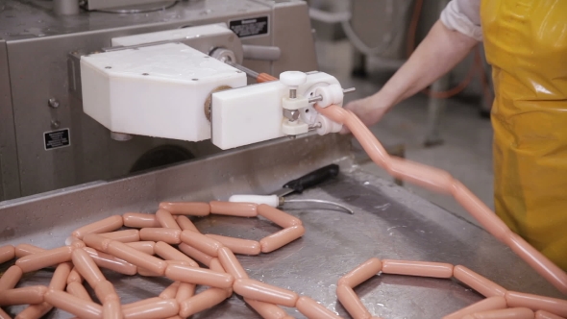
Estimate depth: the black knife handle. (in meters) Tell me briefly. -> I'd estimate 2.13m.
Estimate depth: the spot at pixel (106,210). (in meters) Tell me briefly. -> I'd estimate 1.97m.
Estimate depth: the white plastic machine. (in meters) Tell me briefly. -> I'd estimate 1.83m.
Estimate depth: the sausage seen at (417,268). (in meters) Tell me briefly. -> I'd estimate 1.85m.
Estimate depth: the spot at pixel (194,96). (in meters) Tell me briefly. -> I'd estimate 1.84m.
